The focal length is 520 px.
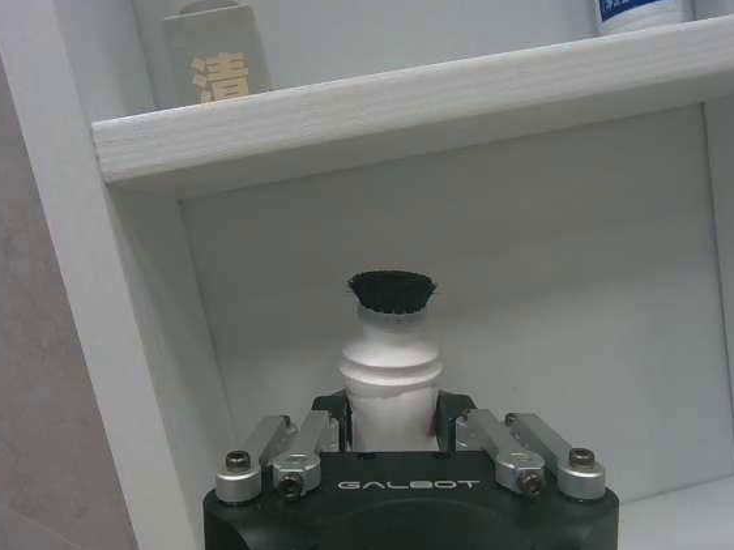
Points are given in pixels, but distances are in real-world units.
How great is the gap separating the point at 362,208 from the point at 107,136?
4.65 inches

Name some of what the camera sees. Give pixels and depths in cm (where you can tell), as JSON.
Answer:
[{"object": "grey-beige box", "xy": [216, 50], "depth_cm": 18.1}, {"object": "black ribbed cap", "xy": [392, 291]}]

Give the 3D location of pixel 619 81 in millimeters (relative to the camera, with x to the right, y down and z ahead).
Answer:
(79, -61, 162)

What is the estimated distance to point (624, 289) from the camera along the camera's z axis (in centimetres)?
25.9

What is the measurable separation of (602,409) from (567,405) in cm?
2.0

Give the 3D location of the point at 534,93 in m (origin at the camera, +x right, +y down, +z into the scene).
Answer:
(0.051, -0.056, 0.158)

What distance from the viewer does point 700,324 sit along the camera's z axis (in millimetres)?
267

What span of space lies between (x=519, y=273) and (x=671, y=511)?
0.145 meters

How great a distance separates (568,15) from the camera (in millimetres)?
239

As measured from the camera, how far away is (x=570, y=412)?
0.857 ft

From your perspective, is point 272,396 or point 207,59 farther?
point 272,396

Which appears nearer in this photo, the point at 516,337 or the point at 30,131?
the point at 30,131

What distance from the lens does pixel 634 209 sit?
0.256m

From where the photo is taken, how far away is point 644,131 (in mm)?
251

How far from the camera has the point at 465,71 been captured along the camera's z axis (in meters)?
0.155

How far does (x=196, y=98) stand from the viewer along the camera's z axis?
0.591 feet

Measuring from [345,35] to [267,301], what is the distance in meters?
0.122

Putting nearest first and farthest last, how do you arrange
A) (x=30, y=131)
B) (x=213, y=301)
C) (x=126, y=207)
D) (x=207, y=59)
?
(x=30, y=131) → (x=126, y=207) → (x=207, y=59) → (x=213, y=301)
